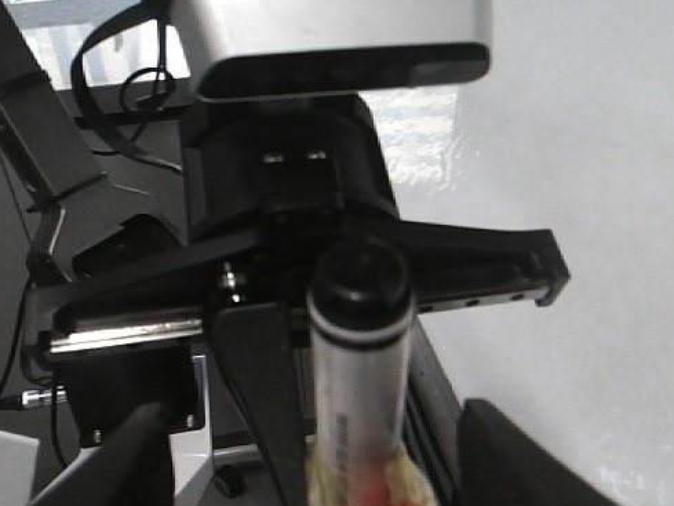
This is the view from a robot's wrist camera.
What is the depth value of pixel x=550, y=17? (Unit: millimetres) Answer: 513 mm
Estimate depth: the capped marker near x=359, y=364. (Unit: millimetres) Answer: 119 mm
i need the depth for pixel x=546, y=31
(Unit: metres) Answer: 0.509 m
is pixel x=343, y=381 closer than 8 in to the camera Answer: yes
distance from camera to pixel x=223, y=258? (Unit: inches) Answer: 6.8 in
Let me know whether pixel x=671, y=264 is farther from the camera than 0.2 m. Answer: yes
